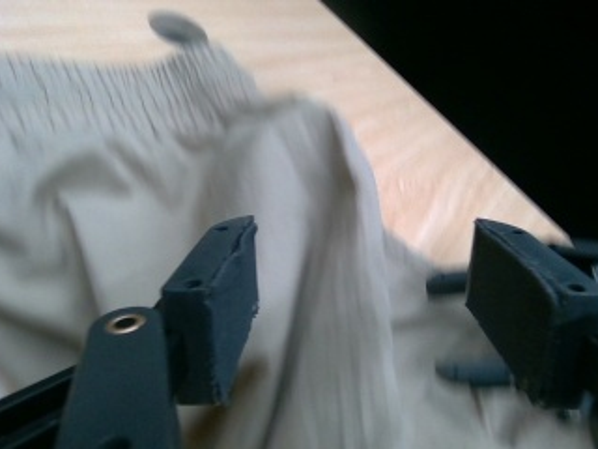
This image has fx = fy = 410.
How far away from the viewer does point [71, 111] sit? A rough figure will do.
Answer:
Close to 26 cm.
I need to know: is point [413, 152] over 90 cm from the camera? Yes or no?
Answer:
No
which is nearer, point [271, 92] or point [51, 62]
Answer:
The nearer one is point [51, 62].
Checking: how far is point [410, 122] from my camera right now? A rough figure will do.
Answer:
45 cm.
